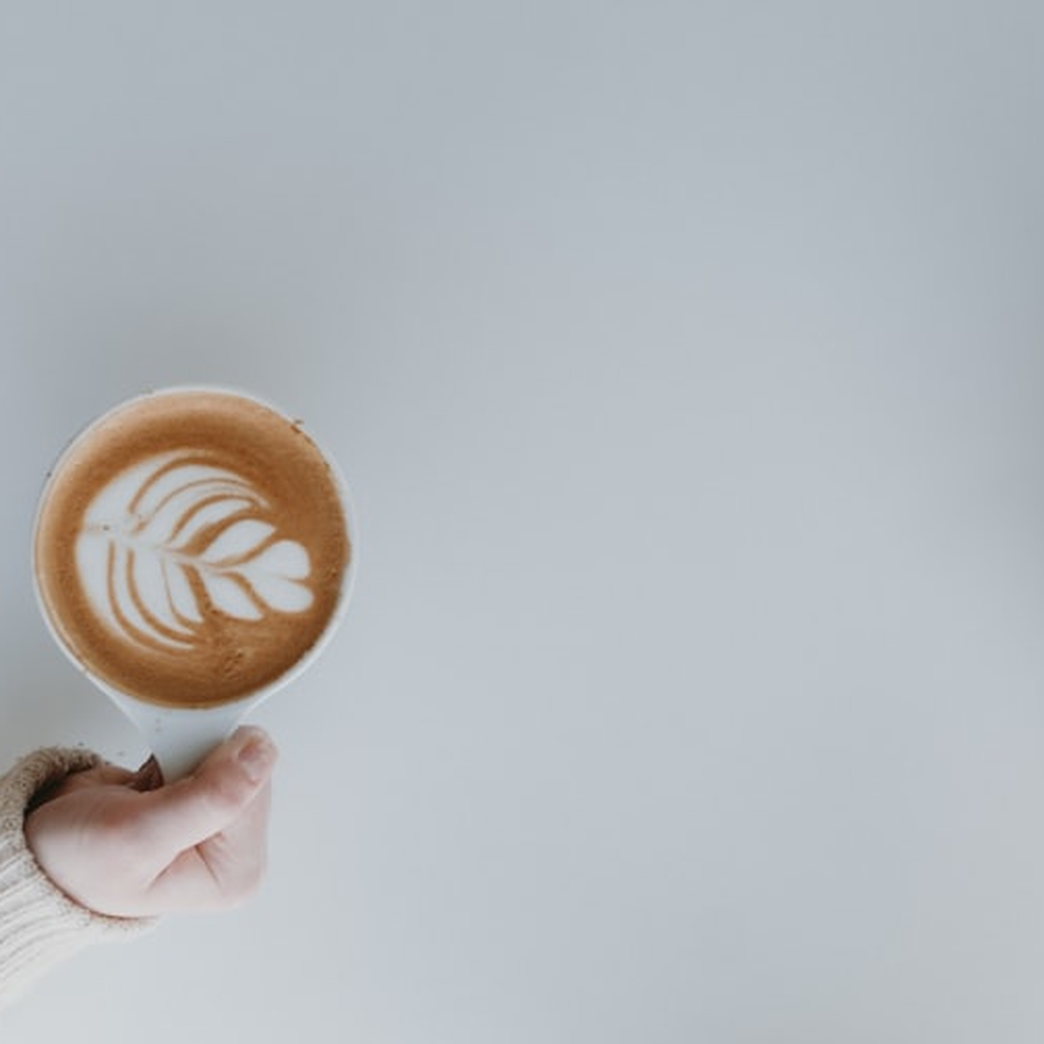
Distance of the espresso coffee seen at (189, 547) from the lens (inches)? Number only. 22.7
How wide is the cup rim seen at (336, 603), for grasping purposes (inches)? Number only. 3.7
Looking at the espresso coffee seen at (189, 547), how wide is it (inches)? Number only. 3.5
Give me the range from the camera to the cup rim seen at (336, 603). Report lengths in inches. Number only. 22.2
